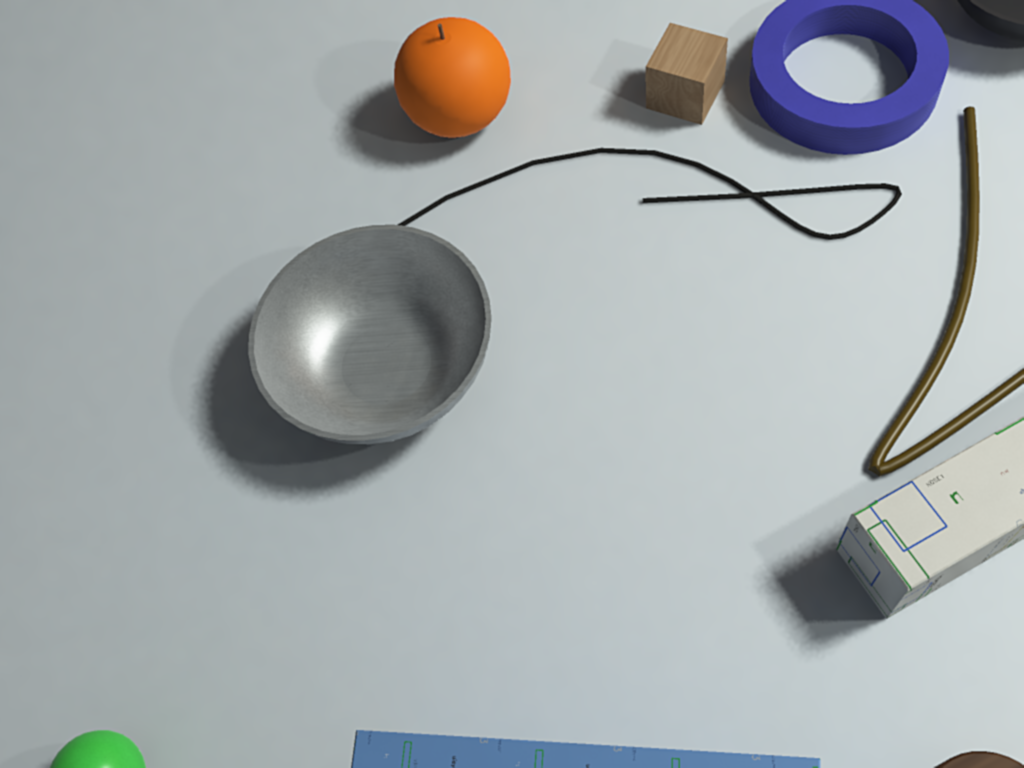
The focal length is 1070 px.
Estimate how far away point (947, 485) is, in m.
0.48
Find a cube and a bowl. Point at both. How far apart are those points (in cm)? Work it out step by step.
Cube: at (686, 73), depth ≈ 61.9 cm
Bowl: at (370, 334), depth ≈ 60.4 cm
Difference in the image plane ≈ 23.5 cm
Depth difference = 61.9 − 60.4 = 1.5 cm
Distance = √(difference in the image plane² + depth difference²) = √(23.5² + 1.5²) = 23.5 cm
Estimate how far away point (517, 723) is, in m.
0.50
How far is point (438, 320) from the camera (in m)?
0.60
